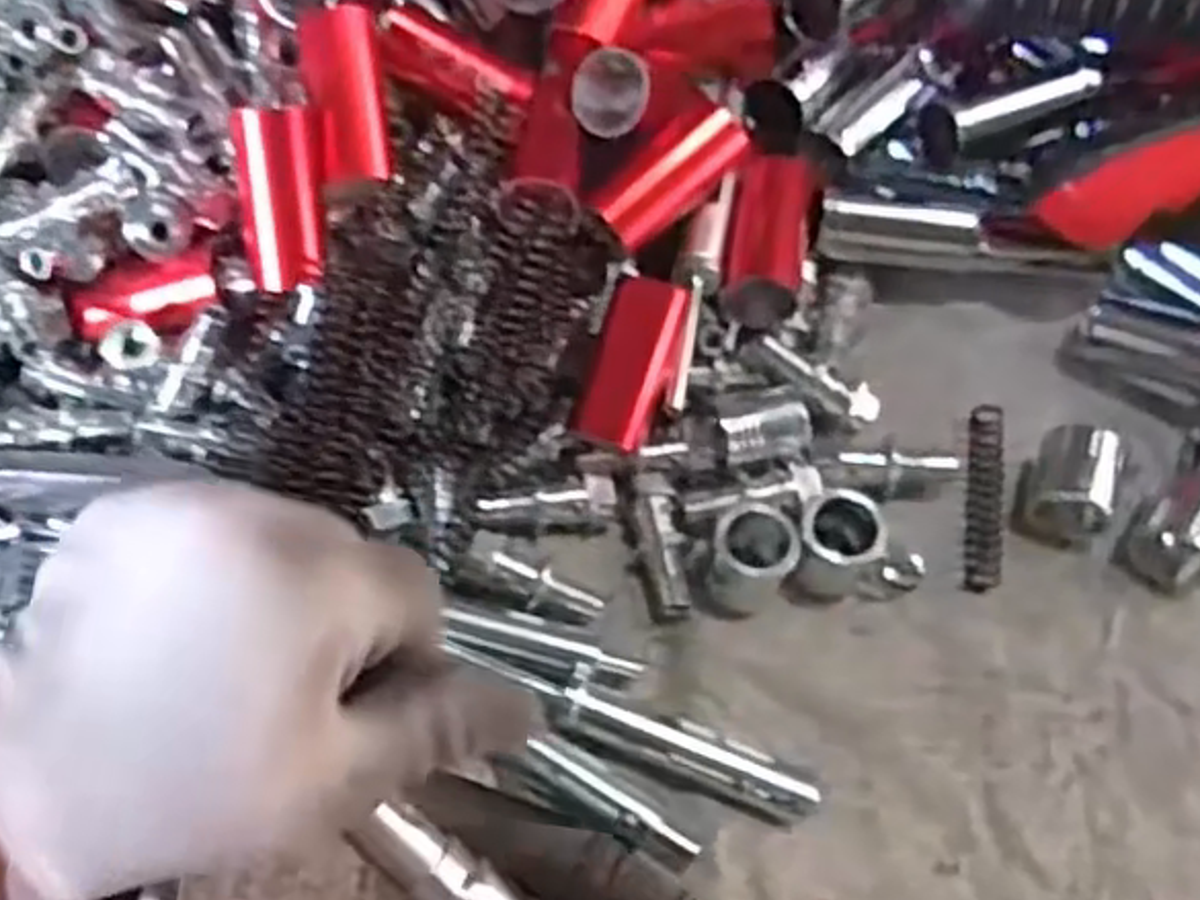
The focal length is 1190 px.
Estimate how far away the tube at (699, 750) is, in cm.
39.7
